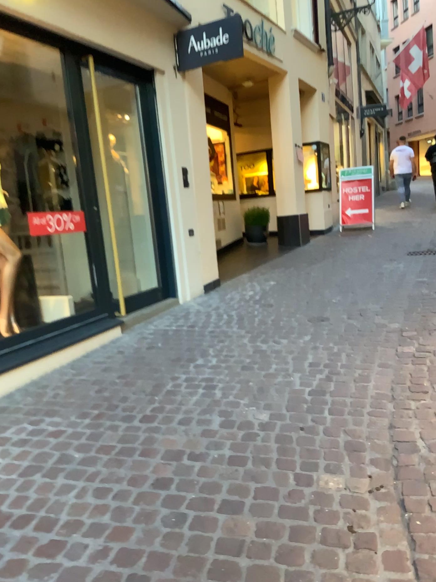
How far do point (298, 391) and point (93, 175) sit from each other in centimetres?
245

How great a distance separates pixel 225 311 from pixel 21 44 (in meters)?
2.63

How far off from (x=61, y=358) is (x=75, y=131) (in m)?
1.87

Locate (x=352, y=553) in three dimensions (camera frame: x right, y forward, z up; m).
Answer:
(0.44, 1.65, -0.86)

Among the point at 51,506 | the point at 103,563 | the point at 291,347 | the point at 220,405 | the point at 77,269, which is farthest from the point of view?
the point at 77,269

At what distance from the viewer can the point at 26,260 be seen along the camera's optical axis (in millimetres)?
3970

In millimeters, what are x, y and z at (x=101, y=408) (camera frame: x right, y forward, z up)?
(-675, 2893, -676)

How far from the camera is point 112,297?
4250mm

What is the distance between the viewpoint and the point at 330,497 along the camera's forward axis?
1945mm

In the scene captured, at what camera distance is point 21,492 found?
2.12 m

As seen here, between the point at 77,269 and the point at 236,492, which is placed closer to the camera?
the point at 236,492

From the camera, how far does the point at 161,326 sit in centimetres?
435

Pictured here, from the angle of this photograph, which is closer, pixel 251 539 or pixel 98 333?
pixel 251 539

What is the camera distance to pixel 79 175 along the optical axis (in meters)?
4.14

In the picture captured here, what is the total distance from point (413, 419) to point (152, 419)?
4.37 feet

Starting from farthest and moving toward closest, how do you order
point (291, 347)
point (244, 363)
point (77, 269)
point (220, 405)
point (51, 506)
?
point (77, 269) > point (291, 347) > point (244, 363) > point (220, 405) > point (51, 506)

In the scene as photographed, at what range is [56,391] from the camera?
10.4ft

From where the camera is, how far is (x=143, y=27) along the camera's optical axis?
4575 mm

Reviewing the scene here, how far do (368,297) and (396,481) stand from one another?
290 centimetres

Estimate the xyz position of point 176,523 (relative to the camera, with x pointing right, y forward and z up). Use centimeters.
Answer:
(-16, 187, -87)

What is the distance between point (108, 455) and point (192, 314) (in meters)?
2.31

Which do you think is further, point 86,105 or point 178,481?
point 86,105

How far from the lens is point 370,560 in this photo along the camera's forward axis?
5.29ft
